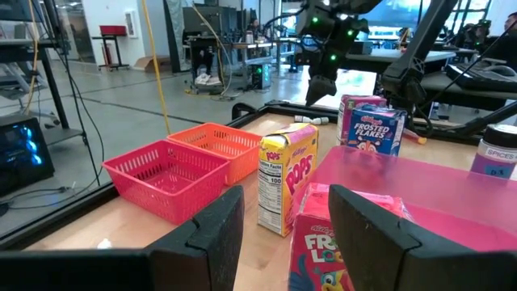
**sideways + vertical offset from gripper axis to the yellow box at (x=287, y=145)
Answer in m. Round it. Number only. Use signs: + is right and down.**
[+0.02, +0.04]

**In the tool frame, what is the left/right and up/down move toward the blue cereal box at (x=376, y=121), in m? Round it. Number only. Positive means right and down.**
[+0.16, +0.04]

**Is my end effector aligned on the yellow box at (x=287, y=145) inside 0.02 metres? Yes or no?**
no

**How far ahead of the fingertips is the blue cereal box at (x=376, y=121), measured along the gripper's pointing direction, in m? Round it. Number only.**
0.29

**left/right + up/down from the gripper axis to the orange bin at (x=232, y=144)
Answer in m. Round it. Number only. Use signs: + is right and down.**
[-0.07, +0.11]

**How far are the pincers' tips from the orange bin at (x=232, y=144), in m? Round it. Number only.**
0.40

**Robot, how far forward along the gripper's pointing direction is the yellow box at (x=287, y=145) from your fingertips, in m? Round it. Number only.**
0.16

